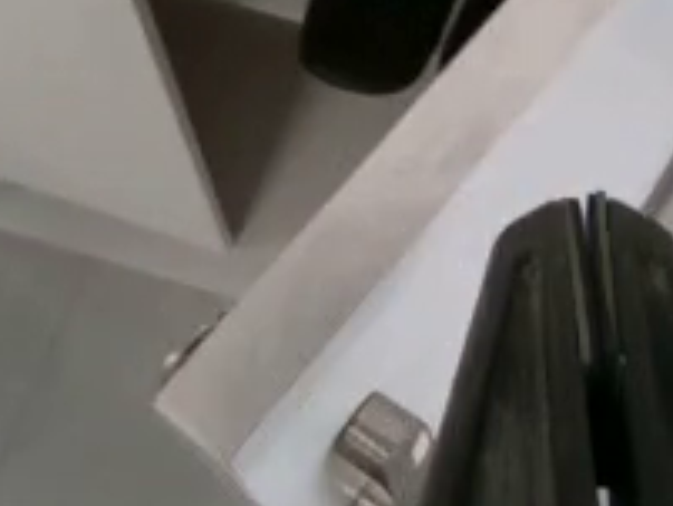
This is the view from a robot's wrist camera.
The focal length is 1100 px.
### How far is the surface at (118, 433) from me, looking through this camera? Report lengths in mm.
972

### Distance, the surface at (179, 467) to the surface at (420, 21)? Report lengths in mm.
476

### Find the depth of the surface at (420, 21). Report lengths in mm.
659

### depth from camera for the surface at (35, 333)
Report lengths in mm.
1009

